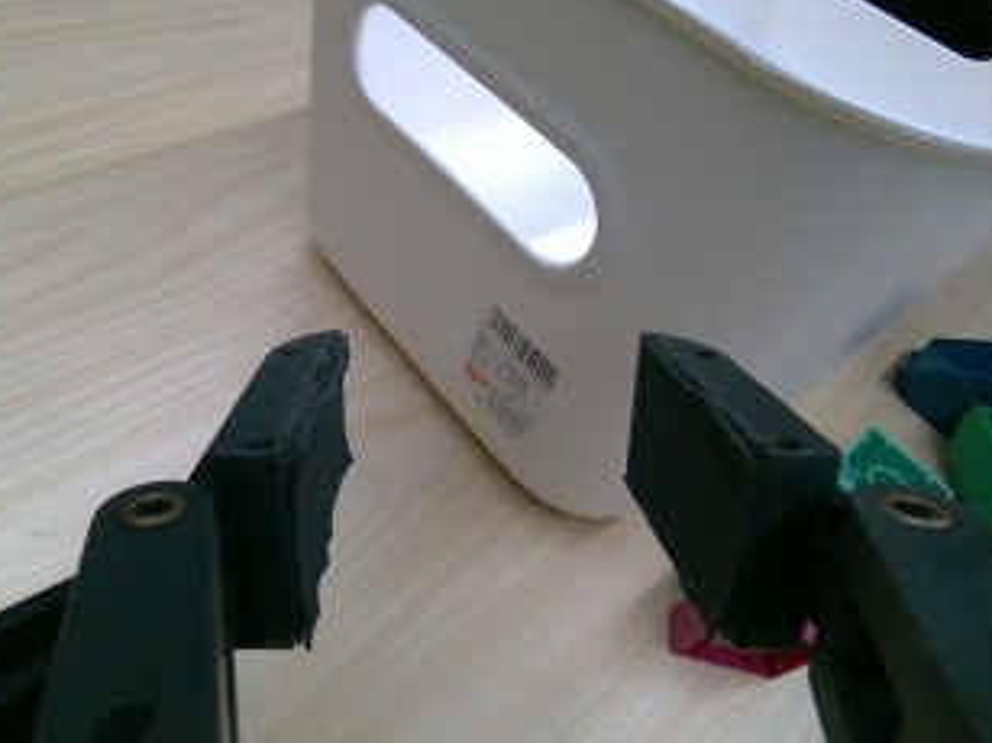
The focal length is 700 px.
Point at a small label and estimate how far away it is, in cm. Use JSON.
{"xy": [512, 369], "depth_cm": 18.1}
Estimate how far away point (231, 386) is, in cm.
22.2
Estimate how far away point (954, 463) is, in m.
0.253
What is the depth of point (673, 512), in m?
0.090
